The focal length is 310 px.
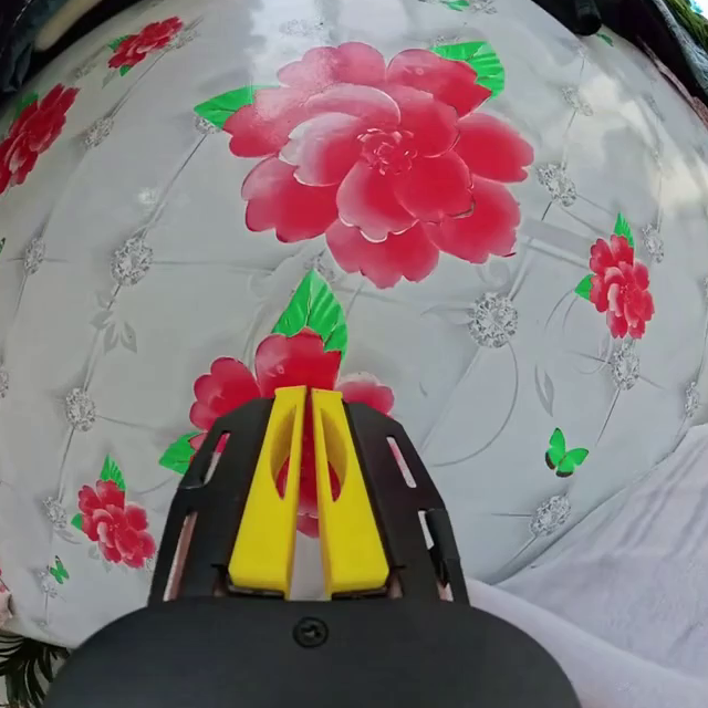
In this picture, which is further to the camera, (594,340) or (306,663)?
(594,340)

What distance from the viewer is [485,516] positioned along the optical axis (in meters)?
0.20

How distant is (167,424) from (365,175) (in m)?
0.23

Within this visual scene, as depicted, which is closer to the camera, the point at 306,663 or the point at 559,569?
the point at 306,663

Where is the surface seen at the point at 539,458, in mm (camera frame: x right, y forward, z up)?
(145, 209, -76)

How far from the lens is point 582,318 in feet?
0.70

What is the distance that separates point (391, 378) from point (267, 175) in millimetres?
169

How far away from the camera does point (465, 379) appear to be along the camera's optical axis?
0.680 ft

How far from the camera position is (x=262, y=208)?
0.656ft

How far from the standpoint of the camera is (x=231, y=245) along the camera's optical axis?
0.654 ft

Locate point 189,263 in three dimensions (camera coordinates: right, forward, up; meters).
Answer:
(-0.115, 0.199, 0.067)

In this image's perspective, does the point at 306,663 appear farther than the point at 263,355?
No

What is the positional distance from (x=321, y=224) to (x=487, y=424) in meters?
0.18

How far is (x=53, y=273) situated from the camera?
19.5 cm

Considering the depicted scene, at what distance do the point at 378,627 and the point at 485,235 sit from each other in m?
0.23

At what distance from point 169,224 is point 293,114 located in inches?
5.03

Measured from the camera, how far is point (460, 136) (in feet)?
0.67

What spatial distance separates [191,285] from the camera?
0.20 meters

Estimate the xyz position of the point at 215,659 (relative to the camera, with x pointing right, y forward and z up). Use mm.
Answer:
(-22, 32, -51)

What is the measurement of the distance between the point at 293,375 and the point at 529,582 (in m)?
0.27

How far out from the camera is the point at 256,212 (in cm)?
20.0
